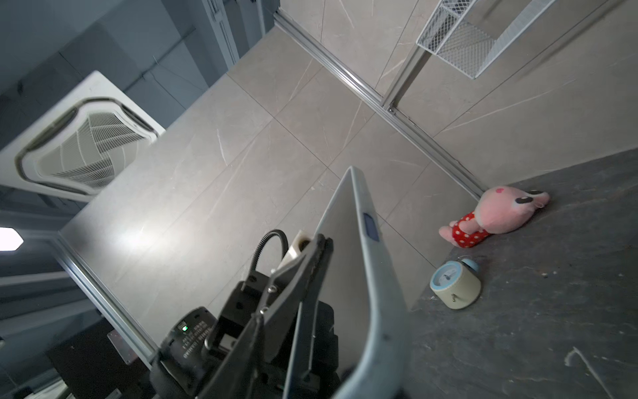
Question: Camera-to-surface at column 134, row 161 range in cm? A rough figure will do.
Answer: 74 cm

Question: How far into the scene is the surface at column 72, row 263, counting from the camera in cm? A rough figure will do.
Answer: 65 cm

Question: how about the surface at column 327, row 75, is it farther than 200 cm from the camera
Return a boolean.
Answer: false

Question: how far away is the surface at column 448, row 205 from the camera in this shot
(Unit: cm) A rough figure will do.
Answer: 75 cm

